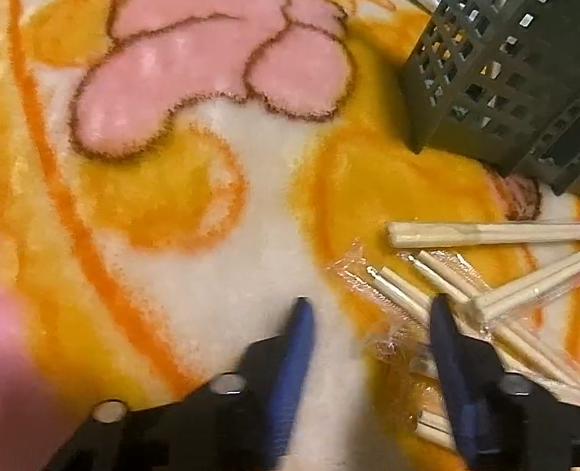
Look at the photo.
From where the picture was taken, the spot at pixel <469, 56> is about 146 millimetres away.
The 3D distance between the spot at pixel <408, 147> and the spot at pixel <331, 121> comes to 40 millimetres.
With the spot at pixel <41, 268> set to zero depth, the spot at pixel <443, 20> sits at 65 millimetres.
In the depth comparison of the spot at pixel <347, 266> and the spot at pixel <331, 121>, the closer one is the spot at pixel <347, 266>.
Comparing the spot at pixel <408, 147> with the spot at pixel <302, 208>, the nearer to the camera is the spot at pixel <302, 208>.
